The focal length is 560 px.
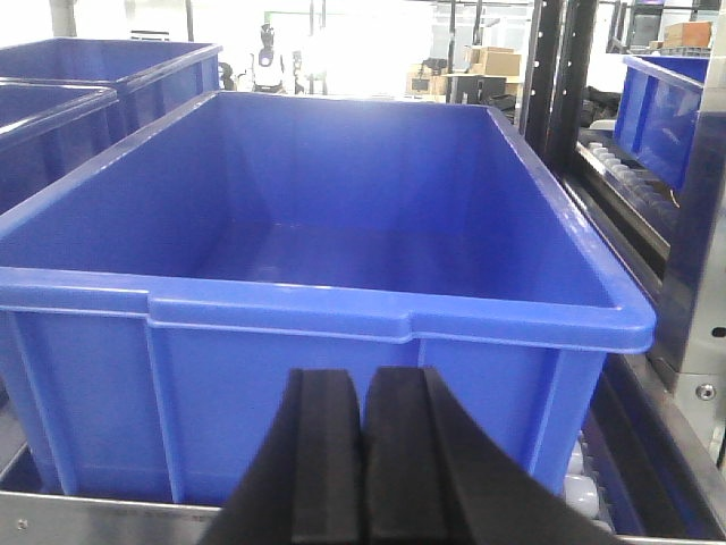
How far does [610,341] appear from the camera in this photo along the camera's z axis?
0.262m

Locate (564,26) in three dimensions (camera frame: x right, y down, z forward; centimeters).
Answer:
(34.0, -38.2, 95.8)

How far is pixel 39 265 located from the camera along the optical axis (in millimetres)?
347

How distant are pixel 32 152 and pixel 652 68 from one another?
0.919 meters

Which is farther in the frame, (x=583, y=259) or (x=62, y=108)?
(x=62, y=108)

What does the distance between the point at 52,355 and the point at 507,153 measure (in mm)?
411

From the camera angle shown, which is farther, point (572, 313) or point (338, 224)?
point (338, 224)

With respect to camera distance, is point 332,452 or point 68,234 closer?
point 332,452

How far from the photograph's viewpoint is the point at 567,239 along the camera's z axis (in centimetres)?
35.3

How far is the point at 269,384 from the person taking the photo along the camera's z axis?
0.296m

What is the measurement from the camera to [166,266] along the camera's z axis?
0.531 meters

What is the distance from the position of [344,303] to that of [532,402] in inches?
4.51

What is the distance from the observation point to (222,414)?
0.307m

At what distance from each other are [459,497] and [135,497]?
1.085ft

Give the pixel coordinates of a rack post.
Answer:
[698, 274]

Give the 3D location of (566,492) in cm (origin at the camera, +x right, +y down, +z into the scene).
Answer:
(14.4, 16.8, 39.9)

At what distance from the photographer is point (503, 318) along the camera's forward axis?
26.8 cm

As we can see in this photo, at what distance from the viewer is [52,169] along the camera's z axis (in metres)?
0.571
